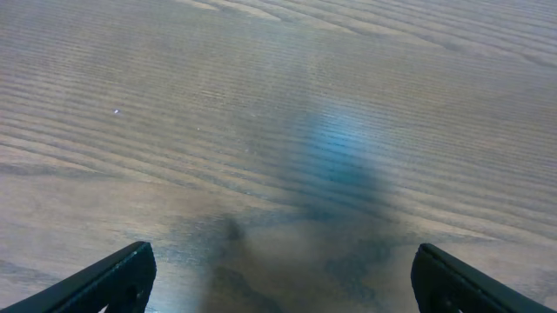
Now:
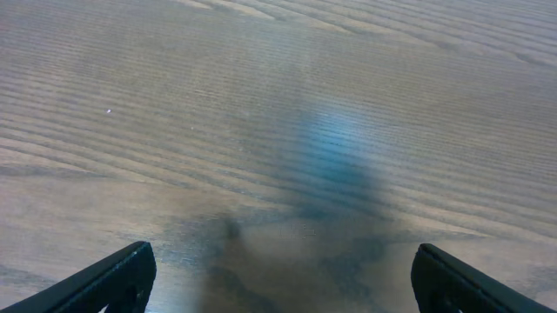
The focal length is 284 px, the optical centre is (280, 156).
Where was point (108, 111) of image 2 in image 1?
[115, 112]
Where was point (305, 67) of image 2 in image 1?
[311, 68]
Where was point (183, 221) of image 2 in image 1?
[189, 221]
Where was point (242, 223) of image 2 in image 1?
[248, 223]
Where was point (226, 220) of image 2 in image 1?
[232, 221]
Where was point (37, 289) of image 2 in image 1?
[43, 288]
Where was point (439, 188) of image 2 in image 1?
[445, 190]
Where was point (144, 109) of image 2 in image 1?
[150, 109]
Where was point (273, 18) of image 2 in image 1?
[279, 19]
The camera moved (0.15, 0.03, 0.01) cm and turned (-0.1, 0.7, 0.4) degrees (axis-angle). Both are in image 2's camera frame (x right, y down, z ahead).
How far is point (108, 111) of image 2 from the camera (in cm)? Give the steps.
In image 1: (115, 112)
Lens distortion: small
With the camera's turn undone = (115, 112) rotated by (0.1, -0.7, -0.4) degrees = (110, 112)
Disparity in x = 110 − 108 = 2 px, too small to triangulate
Estimated depth ≈ 20.6 cm
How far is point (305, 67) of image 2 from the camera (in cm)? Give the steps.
In image 1: (311, 68)
Lens distortion: small
With the camera's turn undone = (311, 68) rotated by (0.1, -0.7, -0.4) degrees = (307, 67)
Disparity in x = 307 − 305 = 2 px, too small to triangulate
Estimated depth ≈ 24.2 cm
